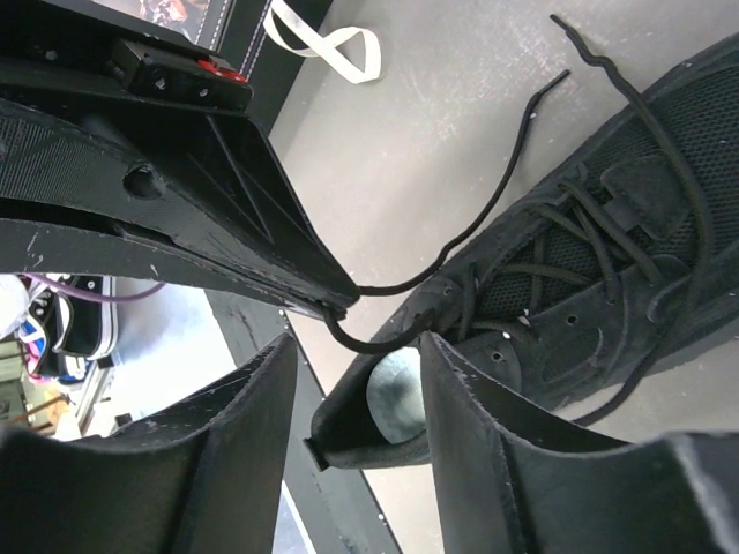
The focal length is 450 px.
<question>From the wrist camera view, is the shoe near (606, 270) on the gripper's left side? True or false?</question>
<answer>False.</answer>
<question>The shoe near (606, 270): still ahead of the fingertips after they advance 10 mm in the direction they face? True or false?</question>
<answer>True.</answer>
